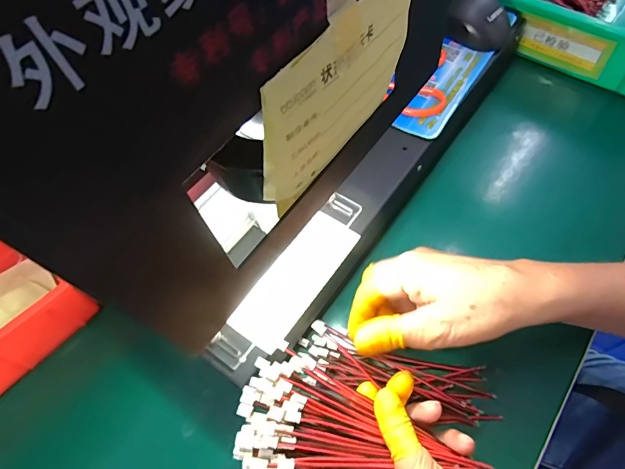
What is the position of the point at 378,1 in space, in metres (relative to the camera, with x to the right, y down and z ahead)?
(0.019, -0.067, 0.116)

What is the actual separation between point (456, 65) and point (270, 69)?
36.9 cm

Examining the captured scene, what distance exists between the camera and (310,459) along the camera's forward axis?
238 mm

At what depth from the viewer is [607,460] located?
275mm

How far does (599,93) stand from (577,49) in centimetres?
5.8

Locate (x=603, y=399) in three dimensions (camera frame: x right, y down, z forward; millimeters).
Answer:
(265, 151, 347)

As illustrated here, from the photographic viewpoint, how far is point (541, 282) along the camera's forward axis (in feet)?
0.782

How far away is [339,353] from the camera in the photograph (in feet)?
1.072

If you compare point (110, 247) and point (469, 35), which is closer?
point (110, 247)

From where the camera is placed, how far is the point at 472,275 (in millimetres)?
244

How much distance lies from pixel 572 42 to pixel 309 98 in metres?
0.459

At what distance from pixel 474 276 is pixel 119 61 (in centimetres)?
22.6

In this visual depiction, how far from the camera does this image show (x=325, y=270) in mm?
320

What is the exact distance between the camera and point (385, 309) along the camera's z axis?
285 mm

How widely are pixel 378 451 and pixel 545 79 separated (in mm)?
452

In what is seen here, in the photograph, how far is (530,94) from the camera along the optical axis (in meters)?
0.470

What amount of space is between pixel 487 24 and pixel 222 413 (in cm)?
43.4

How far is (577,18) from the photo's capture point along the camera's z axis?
39.2 cm

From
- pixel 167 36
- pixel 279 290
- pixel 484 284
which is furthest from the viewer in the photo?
pixel 279 290

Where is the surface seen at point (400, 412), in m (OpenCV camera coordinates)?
(0.055, 0.111, 0.247)

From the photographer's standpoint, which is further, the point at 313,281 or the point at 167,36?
the point at 313,281

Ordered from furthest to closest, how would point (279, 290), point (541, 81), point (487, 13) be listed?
point (541, 81), point (487, 13), point (279, 290)

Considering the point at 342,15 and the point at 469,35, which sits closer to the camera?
the point at 342,15
